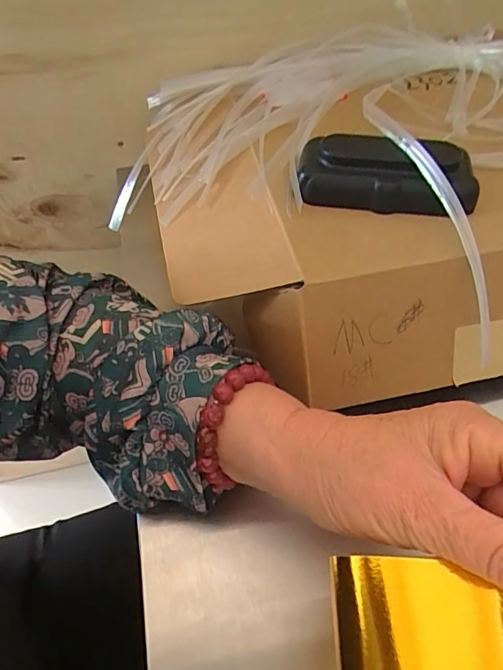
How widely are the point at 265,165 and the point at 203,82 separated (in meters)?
0.118

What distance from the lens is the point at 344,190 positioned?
0.297 meters

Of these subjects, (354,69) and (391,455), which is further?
(354,69)

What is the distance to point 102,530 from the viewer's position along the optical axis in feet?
1.434

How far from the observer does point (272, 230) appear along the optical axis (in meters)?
0.289

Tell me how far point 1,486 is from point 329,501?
3.439 ft

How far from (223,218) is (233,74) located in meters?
0.142

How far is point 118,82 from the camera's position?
416 mm

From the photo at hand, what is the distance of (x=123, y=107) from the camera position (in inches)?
17.17

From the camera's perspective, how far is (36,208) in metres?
0.490

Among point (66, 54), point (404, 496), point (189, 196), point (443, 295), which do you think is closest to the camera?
point (404, 496)

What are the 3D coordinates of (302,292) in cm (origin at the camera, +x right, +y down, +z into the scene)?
(2.8, -2.3, 27.1)

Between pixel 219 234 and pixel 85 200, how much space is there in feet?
0.808

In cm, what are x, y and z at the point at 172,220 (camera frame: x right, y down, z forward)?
(-5.4, -7.9, 34.1)

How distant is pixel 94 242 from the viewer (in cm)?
54.5

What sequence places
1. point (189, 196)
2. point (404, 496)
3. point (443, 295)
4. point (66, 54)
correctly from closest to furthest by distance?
point (404, 496)
point (443, 295)
point (189, 196)
point (66, 54)

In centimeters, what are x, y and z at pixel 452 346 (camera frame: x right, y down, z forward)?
(12.2, 0.7, 30.1)

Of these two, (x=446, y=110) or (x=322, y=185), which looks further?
(x=446, y=110)

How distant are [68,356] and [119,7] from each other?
0.768ft

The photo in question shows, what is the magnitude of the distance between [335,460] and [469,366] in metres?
0.148

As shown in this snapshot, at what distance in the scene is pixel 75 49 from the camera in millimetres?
374

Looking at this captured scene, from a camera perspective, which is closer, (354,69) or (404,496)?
(404,496)

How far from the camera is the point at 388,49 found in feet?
1.257
